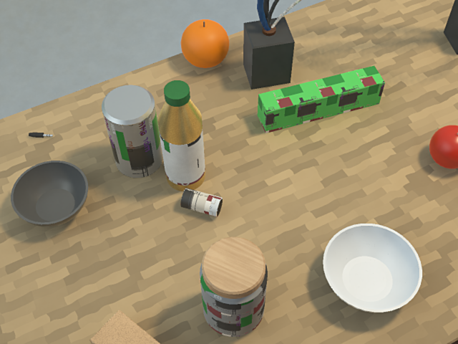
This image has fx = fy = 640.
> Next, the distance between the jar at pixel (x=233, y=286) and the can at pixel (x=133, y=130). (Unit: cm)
24.8 cm.
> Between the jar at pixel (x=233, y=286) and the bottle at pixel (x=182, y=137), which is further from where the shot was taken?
The bottle.
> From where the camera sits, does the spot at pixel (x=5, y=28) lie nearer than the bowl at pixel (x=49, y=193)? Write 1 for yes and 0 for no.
0
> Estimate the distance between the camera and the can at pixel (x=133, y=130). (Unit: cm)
78.8 cm.
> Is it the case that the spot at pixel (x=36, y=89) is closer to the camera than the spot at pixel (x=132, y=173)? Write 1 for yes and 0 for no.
0
